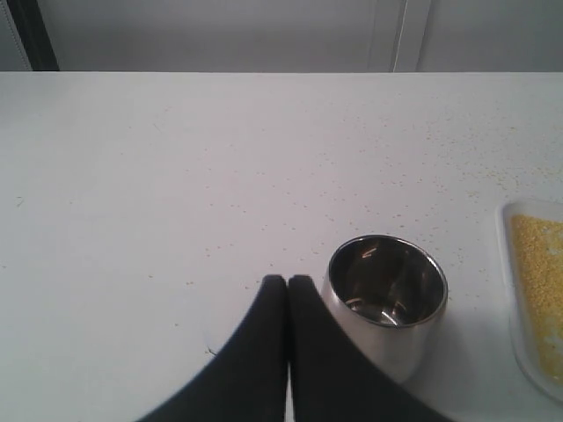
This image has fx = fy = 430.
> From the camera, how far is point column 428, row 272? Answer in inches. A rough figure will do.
10 in
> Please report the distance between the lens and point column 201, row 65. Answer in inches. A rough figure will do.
38 in
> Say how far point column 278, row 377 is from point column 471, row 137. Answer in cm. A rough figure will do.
50 cm
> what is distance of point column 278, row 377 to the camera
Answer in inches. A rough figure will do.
3 in
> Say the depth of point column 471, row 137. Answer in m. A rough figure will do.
0.51 m
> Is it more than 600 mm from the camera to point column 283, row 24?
Yes
